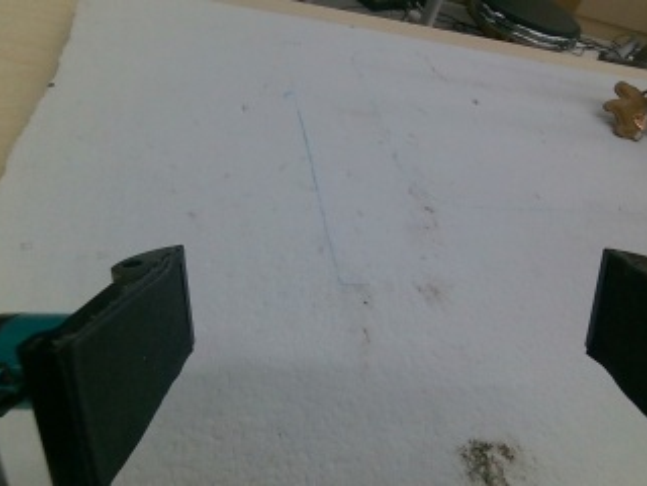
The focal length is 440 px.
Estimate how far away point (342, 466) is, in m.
0.146
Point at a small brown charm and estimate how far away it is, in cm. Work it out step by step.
Pixel: (629, 108)
Endpoints: (610, 102), (645, 122)
Apparent size = √((645 − 610)² + (122 − 102)²) = 40 px
Physical size ≈ 3.4 cm
Depth = focal length × physical size / apparent size = 440 × 3.4 / 40 = 37.4 cm
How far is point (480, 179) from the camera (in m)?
0.272
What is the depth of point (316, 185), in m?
0.231
